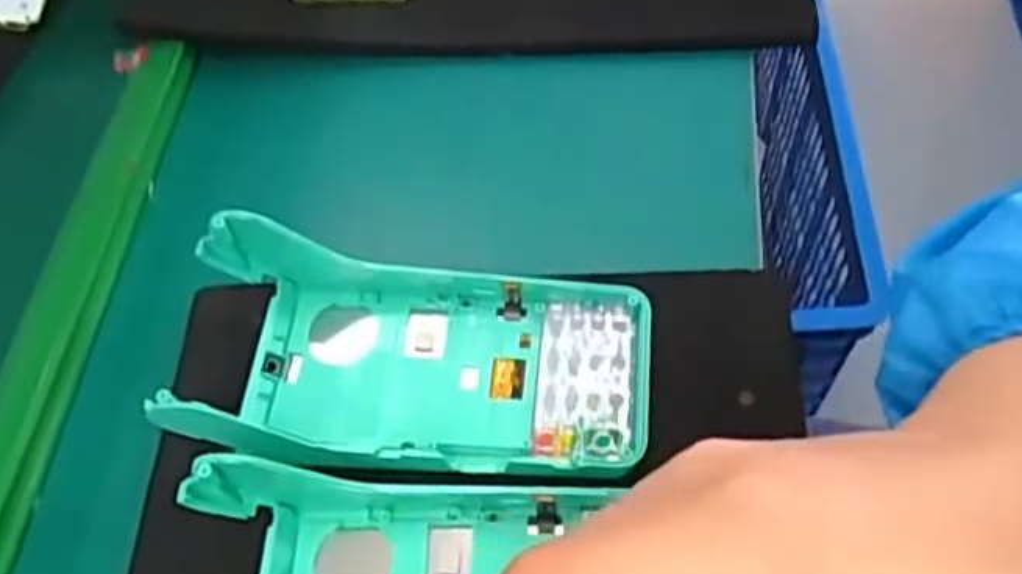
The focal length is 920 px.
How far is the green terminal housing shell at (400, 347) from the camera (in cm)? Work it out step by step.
Edges: (196, 259), (650, 348)
Actual size ≈ 17.2 cm
Apparent size = √((650 − 196)² + (348 − 259)²) = 463 px
Distance = focal length × actual size / apparent size = 920 × 17.2 / 463 = 34.2 cm
